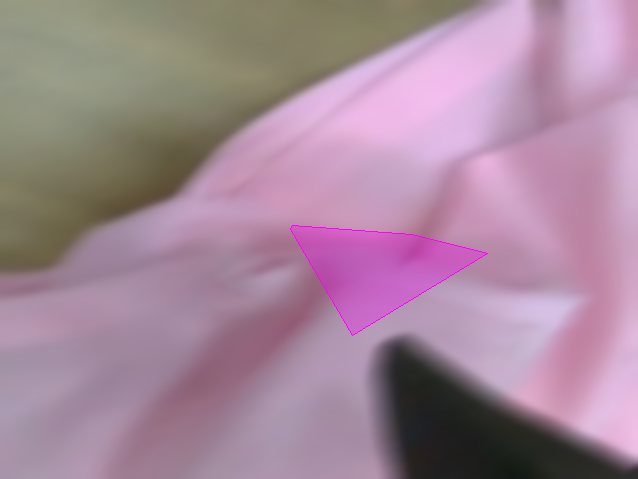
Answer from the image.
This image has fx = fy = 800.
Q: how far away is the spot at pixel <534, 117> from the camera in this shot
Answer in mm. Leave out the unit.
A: 266
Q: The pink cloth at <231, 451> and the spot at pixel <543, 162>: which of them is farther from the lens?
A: spot at pixel <543, 162>
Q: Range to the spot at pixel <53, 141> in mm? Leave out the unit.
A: 231
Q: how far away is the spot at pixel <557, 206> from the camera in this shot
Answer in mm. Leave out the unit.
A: 252
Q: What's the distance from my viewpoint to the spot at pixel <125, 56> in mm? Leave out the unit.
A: 233
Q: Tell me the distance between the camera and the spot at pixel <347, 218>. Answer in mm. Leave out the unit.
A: 255
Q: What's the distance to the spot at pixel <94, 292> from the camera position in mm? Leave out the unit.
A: 228
